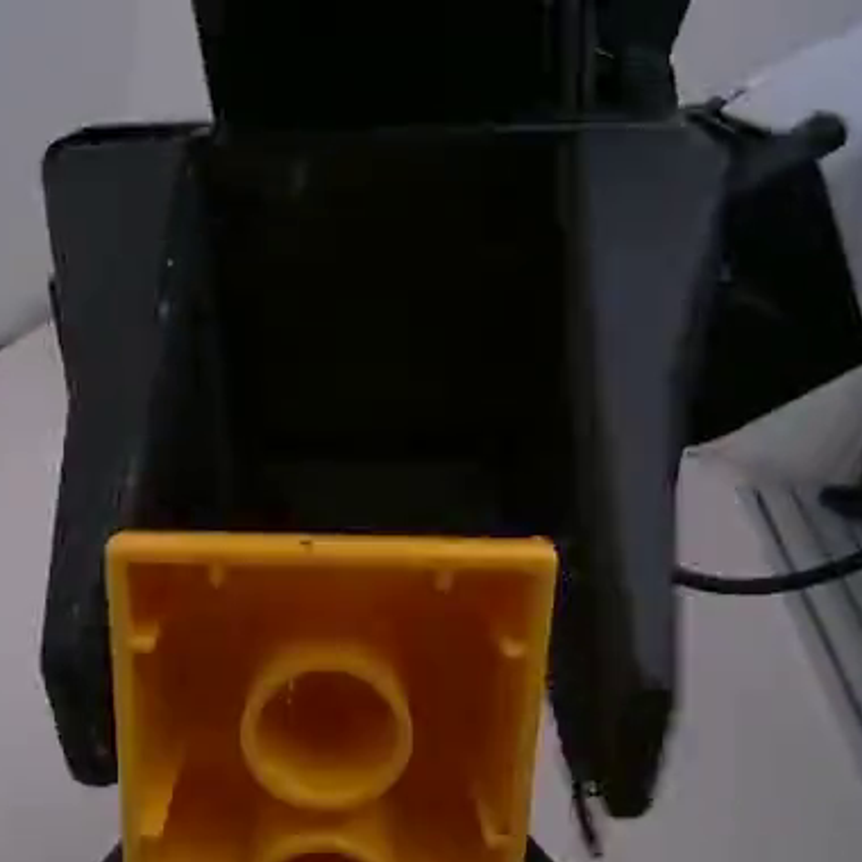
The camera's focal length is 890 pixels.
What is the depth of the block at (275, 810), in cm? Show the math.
True size ≈ 3.2 cm
Edges: (121, 810), (527, 810)
Size in the image = 527 − 121 = 406 px
Depth = focal length × true size ÷ size in the image = 890 × 3.2 ÷ 406 = 7.0 cm
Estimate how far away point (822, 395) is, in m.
0.799
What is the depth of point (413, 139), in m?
0.113
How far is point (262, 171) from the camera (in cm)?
11.6
